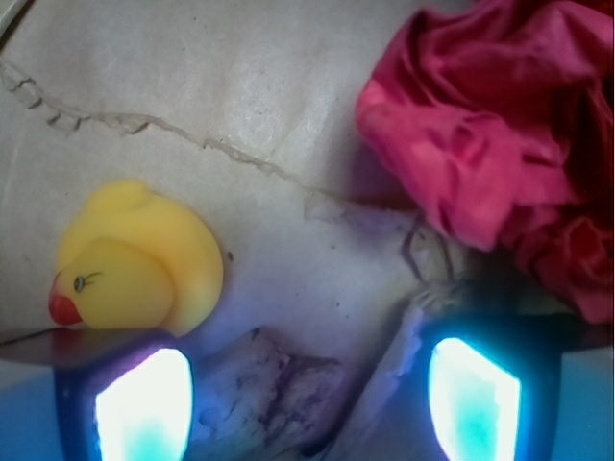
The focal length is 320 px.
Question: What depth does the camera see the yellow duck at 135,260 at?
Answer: 61 millimeters

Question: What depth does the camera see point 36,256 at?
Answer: 62 millimeters

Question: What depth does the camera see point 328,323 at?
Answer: 69 millimeters

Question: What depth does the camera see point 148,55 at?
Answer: 63 millimeters

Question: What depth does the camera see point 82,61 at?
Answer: 62 millimeters

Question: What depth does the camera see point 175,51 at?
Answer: 64 millimeters

